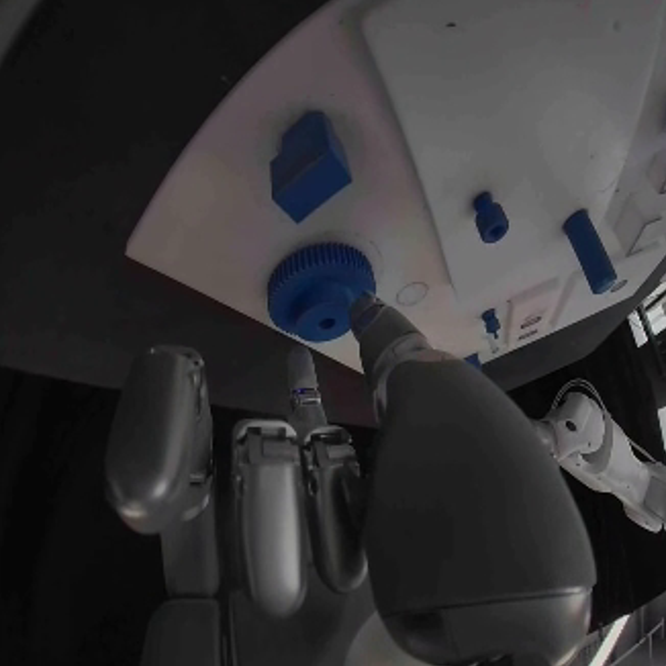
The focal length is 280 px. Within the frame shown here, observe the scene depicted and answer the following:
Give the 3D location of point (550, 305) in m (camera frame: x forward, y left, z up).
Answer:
(0.220, -0.214, 0.031)

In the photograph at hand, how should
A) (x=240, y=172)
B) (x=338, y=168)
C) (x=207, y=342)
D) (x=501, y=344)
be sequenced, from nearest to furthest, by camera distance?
(x=338, y=168)
(x=240, y=172)
(x=207, y=342)
(x=501, y=344)

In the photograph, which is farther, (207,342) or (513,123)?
(207,342)

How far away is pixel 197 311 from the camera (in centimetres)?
15.7

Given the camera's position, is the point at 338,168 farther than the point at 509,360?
No

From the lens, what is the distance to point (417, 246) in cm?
14.7

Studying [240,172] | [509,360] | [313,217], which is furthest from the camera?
[509,360]

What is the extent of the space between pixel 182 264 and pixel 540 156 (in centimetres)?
16.1

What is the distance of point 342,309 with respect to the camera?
0.472ft

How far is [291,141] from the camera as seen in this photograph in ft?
0.27

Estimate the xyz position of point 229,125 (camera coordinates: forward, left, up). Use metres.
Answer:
(0.081, 0.035, 0.056)

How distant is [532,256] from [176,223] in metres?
0.19

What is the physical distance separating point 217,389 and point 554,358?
0.64 m

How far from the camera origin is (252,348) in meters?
0.20

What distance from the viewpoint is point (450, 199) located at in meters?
0.10

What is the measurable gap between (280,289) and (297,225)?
0.088ft

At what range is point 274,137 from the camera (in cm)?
8.9

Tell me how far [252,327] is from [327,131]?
0.420ft

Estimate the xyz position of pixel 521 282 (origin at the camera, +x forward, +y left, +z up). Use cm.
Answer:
(19.6, -15.6, 4.0)

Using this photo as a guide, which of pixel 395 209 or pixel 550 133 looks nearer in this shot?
pixel 550 133

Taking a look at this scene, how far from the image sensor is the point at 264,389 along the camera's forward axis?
0.27m

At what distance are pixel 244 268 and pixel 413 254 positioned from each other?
92 millimetres

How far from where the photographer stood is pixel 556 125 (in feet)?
0.24
